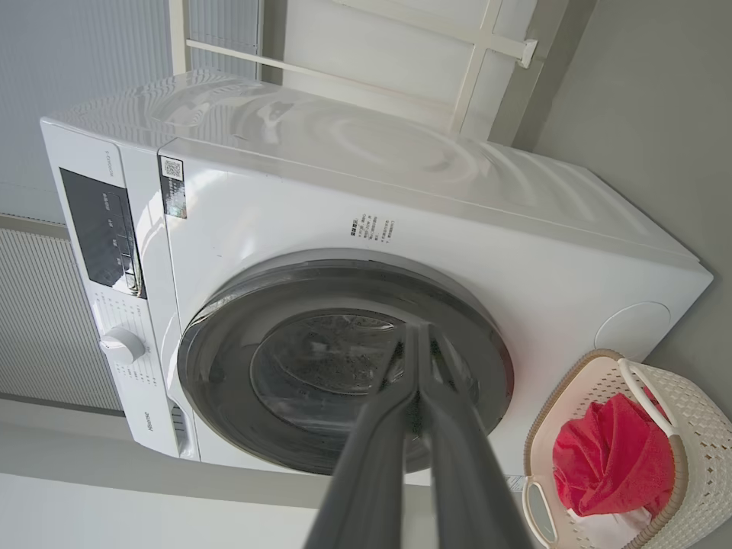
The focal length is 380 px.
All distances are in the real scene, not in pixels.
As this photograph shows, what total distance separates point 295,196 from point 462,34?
3.267 ft

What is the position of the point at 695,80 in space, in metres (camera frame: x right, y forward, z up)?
(0.540, 0.573, 0.323)

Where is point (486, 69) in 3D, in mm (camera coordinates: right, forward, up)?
(391, 1230, 667)

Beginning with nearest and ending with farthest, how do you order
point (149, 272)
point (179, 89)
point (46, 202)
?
point (149, 272), point (179, 89), point (46, 202)

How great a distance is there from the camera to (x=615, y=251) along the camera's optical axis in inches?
17.15

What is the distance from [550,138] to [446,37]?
465 millimetres

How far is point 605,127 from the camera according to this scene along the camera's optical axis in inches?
31.54

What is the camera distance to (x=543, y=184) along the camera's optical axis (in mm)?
596

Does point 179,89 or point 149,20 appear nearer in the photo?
point 179,89

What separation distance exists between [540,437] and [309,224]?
51.7 centimetres

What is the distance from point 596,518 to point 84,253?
2.555 feet

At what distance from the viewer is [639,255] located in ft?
1.436

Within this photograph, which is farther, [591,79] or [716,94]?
[591,79]

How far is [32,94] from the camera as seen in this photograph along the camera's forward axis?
137.5 cm

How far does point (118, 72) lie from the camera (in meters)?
1.322

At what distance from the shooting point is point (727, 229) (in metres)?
0.466

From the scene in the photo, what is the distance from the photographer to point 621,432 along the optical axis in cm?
43.7

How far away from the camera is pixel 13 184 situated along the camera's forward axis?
1472 millimetres

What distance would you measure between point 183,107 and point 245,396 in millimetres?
424

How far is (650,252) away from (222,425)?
661 mm

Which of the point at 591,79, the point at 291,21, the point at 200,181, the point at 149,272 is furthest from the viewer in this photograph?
the point at 291,21

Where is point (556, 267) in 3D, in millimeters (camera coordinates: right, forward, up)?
(237, 449, 10)

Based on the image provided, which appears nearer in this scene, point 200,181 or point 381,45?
point 200,181
